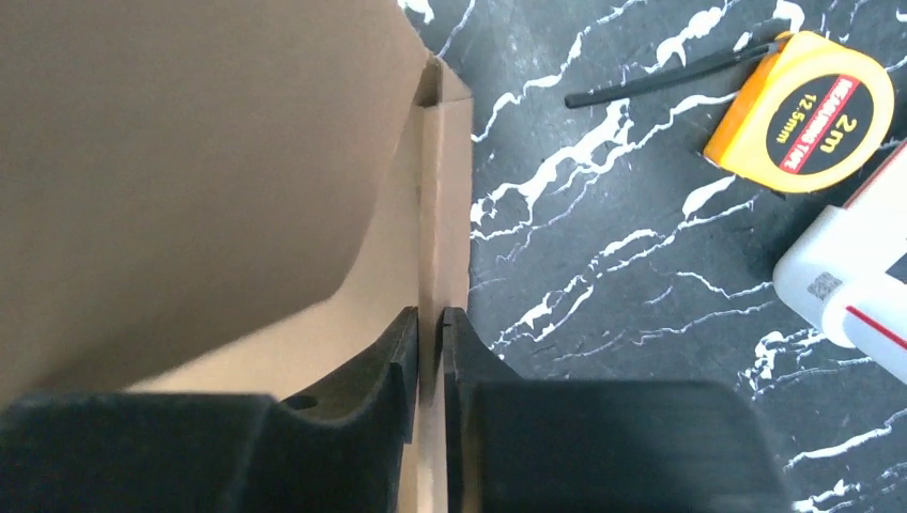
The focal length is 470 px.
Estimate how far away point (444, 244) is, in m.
0.139
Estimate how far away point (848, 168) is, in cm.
19.2
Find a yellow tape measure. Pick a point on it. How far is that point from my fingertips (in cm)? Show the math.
Where the fingertips would meet: pixel (429, 316), depth ~ 14.9 cm
Yellow tape measure: pixel (804, 125), depth ~ 18.5 cm
Ahead = object depth - fingertip depth = 18.5 - 14.9 = 3.6 cm
Right of the fingertips ~ 14.9 cm
Down from the fingertips ~ -7.2 cm
Total distance = sqrt(ahead**2 + right**2 + down**2) = sqrt(3.6**2 + 14.9**2 + (-7.2)**2) = 16.9 cm
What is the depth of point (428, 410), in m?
0.131
